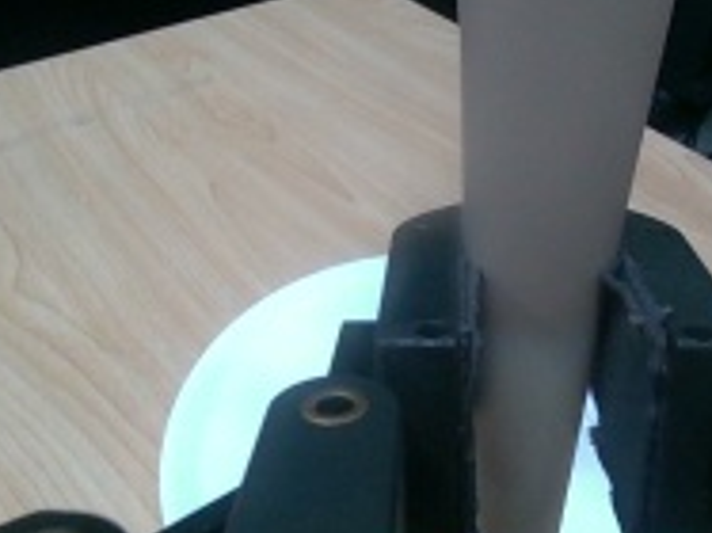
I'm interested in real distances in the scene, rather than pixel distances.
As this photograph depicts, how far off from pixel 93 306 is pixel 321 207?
0.402 ft

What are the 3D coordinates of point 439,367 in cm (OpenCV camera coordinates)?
(0.8, 0.9, 7.5)

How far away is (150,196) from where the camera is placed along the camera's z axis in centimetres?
44.0

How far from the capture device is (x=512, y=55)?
70mm

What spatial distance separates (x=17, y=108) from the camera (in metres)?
0.502

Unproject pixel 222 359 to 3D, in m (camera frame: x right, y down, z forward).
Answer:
(-0.052, 0.037, 0.336)

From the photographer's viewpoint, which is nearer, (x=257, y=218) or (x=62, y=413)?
(x=62, y=413)

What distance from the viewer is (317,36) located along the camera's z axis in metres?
0.587

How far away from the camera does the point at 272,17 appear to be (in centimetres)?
60.6

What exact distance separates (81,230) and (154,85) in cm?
14.5

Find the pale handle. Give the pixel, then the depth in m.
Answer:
(553, 169), 0.076 m

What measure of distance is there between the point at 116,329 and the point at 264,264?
7.3cm

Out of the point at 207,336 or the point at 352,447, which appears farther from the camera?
the point at 207,336

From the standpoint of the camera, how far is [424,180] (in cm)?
45.4

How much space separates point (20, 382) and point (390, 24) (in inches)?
14.91

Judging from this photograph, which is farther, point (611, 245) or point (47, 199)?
point (47, 199)

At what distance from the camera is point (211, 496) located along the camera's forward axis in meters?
0.290

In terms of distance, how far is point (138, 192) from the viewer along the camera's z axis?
1.451 ft
